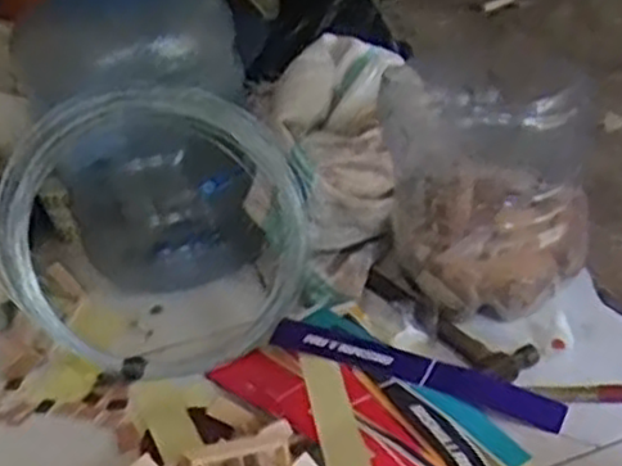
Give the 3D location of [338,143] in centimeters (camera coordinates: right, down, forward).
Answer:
(3.4, -10.6, 104.2)

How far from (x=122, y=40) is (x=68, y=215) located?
0.867ft

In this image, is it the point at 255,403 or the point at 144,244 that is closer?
the point at 255,403

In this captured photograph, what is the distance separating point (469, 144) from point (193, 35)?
0.371m

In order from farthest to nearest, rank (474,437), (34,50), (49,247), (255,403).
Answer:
(49,247)
(34,50)
(255,403)
(474,437)

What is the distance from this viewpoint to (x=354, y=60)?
4.288 feet

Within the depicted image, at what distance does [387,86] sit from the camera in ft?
3.064

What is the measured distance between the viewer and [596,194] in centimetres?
144.1

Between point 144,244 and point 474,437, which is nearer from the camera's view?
point 474,437

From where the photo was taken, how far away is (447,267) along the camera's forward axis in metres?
0.976

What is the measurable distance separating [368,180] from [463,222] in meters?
0.129

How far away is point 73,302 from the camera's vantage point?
1.178 metres

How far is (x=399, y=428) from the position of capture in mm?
861

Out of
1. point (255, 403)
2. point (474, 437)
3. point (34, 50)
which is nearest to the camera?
point (474, 437)

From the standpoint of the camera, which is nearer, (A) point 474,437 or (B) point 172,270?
(A) point 474,437

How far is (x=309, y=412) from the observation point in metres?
0.897

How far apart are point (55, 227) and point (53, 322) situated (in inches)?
11.16

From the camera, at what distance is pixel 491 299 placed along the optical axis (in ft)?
3.225

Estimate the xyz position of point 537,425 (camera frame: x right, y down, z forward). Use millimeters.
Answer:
(233, 199, 871)

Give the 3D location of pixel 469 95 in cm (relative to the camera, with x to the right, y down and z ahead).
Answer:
(19.4, -16.8, 106.0)

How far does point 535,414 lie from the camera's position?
34.80 inches

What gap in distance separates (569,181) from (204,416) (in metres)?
0.483

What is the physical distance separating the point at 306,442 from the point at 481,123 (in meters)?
0.367
